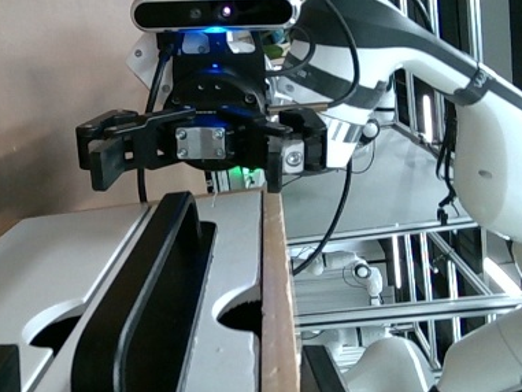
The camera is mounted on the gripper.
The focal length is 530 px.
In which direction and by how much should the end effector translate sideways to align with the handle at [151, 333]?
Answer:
Should be 0.5 cm left.
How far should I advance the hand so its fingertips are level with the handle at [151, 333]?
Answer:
2.6 cm forward.
